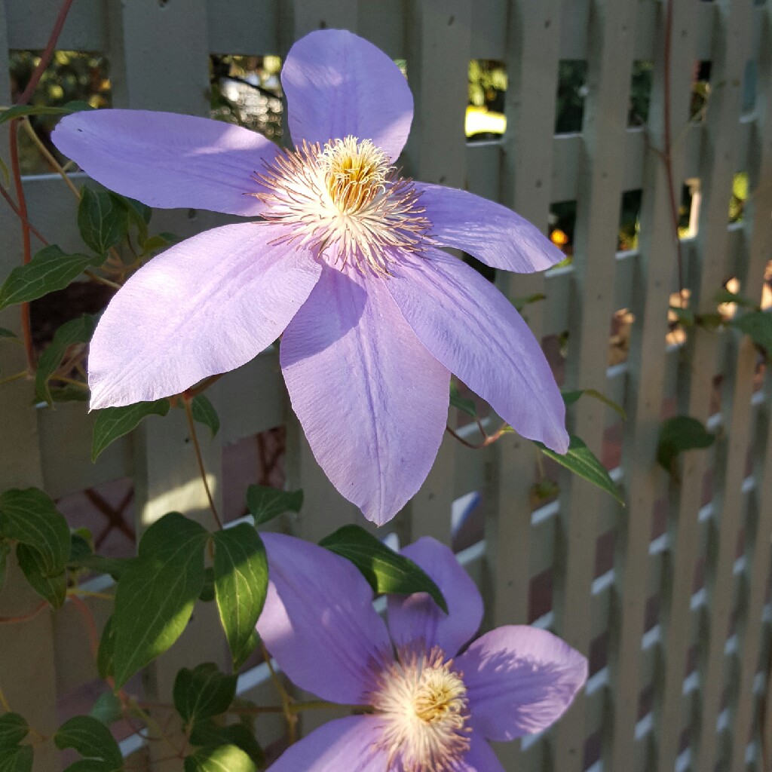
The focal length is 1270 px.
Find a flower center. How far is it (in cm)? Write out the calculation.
Position in the image: (344, 203)
Endpoints: (265, 169), (427, 240)
Apparent size = sqrt((427 - 265)^2 + (240 - 169)^2) = 177 px
Real size: about 4.3 cm
Distance = focal length * real size / apparent size = 1270 * 4.3 / 177 = 30.9 cm
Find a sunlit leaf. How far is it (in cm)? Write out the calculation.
Position in the image: (240, 586)
Endpoints: (238, 524), (240, 665)
Apparent size = sqrt((240 - 238)^2 + (665 - 524)^2) = 141 px
Real size: about 3.7 cm
Distance = focal length * real size / apparent size = 1270 * 3.7 / 141 = 33.3 cm
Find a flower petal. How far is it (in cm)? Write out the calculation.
Position in the image: (365, 392)
Endpoints: (326, 267), (397, 510)
Apparent size = sqrt((397 - 326)^2 + (510 - 267)^2) = 253 px
Real size: about 5.6 cm
Distance = focal length * real size / apparent size = 1270 * 5.6 / 253 = 28.1 cm
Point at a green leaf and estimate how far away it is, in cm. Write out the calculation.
Position in the image: (157, 592)
Endpoints: (119, 686), (187, 518)
Apparent size = sqrt((187 - 119)^2 + (686 - 518)^2) = 181 px
Real size: about 4.8 cm
Distance = focal length * real size / apparent size = 1270 * 4.8 / 181 = 33.7 cm
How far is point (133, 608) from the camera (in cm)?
32.9
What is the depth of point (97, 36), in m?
0.392
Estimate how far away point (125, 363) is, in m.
0.265
